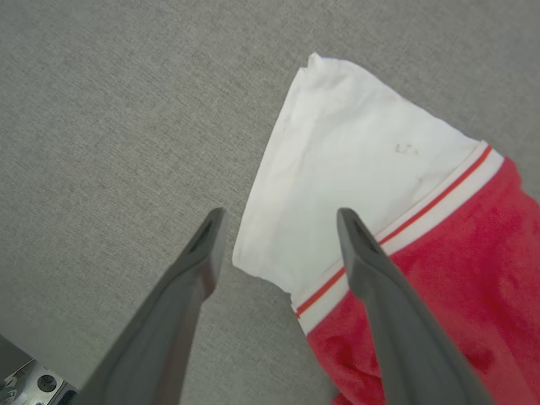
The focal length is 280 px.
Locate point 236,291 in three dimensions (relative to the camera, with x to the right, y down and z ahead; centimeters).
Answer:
(-2.1, 5.7, 17.5)

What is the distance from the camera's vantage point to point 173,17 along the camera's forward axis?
6.46 inches

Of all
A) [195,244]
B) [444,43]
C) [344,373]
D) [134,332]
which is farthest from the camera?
[444,43]

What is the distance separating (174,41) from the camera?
0.16 metres

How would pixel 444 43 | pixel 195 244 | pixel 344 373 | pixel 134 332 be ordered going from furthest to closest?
pixel 444 43 > pixel 344 373 > pixel 195 244 > pixel 134 332

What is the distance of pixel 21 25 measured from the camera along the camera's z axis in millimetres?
164

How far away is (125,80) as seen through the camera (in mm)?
165

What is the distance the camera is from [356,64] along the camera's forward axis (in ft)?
0.55

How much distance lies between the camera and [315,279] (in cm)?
16.9

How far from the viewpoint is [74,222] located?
0.17 meters

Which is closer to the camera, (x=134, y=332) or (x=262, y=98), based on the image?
(x=134, y=332)

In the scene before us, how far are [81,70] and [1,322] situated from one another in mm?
178

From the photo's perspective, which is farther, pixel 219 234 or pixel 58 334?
pixel 58 334

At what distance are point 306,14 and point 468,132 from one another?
0.13 meters

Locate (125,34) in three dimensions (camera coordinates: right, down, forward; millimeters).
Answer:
(-88, -102, 164)

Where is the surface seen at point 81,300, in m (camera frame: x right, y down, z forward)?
(-0.124, 0.064, 0.181)

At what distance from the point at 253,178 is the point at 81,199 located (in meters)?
0.11

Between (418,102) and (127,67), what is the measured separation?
0.595 feet

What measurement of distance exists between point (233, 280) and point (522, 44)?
254mm

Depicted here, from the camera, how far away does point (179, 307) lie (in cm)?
7.1

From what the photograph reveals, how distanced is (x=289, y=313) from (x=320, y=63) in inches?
6.14

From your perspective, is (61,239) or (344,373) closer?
(344,373)

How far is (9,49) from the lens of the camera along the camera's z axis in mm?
165
